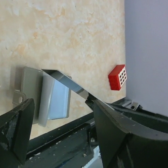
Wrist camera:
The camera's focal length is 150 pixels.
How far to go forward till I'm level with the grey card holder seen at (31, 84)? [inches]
4 in from the fingertips.
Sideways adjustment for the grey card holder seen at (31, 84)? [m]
0.06 m left, approximately.
